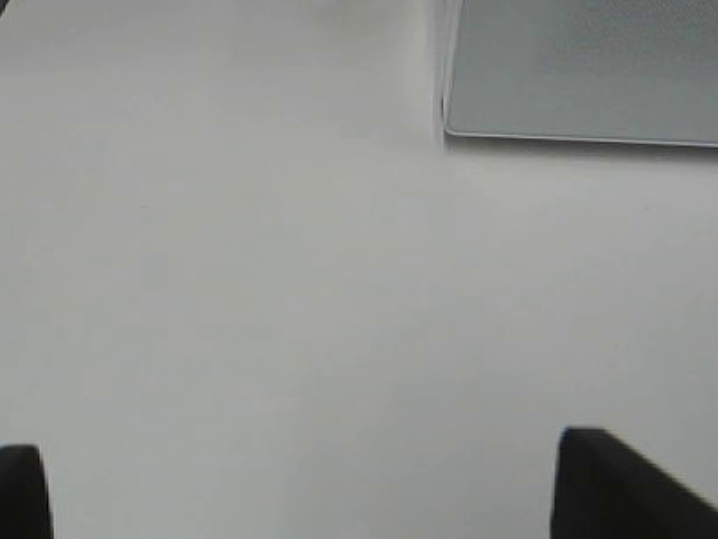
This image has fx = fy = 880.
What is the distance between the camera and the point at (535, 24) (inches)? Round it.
20 inches

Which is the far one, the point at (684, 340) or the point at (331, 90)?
The point at (331, 90)

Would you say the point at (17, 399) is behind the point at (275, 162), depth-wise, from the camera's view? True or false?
False

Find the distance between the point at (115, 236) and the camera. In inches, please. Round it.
20 inches

